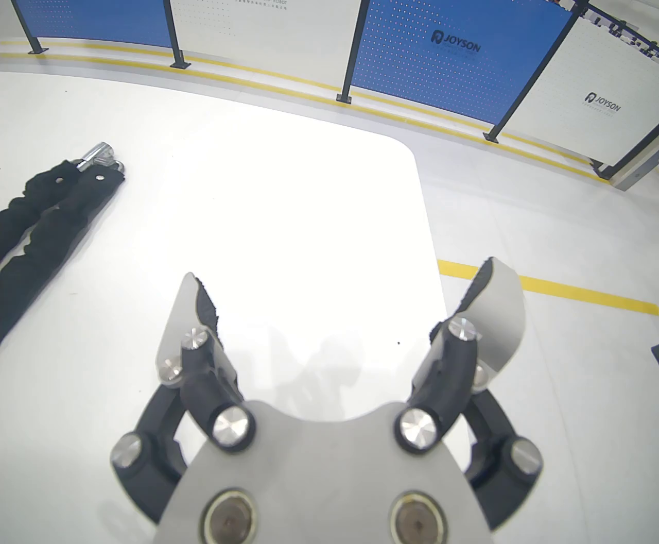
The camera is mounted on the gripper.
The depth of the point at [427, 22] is 162 centimetres.
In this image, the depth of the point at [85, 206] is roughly 23 centimetres.
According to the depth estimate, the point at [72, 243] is 22 centimetres from the camera.
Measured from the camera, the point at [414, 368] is 21 centimetres away.
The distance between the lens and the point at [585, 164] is 236 centimetres.
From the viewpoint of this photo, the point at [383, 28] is 171 centimetres away.
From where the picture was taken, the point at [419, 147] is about 189 centimetres away.
